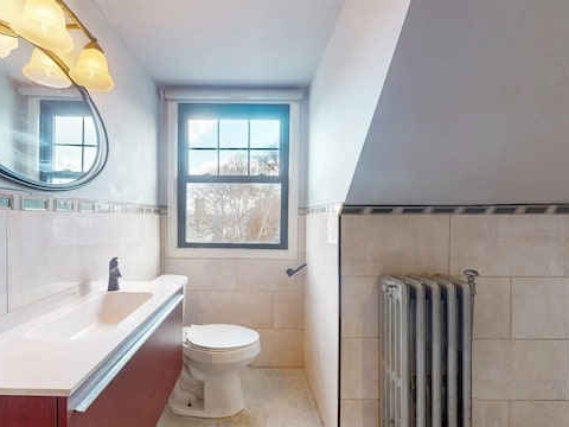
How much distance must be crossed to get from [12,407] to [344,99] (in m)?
1.53

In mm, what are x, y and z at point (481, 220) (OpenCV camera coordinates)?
(908, 30, 1669)

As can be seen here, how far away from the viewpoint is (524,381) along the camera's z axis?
66.8 inches

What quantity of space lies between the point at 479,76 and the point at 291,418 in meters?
1.89

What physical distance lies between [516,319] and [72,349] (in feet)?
6.05

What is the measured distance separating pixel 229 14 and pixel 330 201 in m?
1.05

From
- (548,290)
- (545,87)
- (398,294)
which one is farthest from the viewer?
(548,290)

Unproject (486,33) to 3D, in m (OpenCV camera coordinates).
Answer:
(0.55, -0.50, 0.99)

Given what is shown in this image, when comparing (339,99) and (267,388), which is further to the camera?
(267,388)

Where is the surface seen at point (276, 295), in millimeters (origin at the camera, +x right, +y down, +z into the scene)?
(-67, 607, 2480)

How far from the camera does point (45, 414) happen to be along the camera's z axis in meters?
0.64

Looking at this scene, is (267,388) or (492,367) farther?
(267,388)

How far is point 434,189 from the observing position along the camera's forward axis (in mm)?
1539

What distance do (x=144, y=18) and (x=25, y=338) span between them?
1.51 m

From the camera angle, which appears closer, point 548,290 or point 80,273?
point 80,273

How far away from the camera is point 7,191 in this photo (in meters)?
0.92

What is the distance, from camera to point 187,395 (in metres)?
1.95

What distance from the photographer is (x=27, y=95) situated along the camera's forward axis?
102cm

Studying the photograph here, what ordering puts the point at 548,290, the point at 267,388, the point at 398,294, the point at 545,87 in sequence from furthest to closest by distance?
1. the point at 267,388
2. the point at 548,290
3. the point at 398,294
4. the point at 545,87

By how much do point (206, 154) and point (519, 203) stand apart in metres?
1.93

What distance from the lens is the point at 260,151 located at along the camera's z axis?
8.45 feet

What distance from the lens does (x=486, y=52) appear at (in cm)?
104

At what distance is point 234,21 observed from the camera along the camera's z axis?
1665 mm
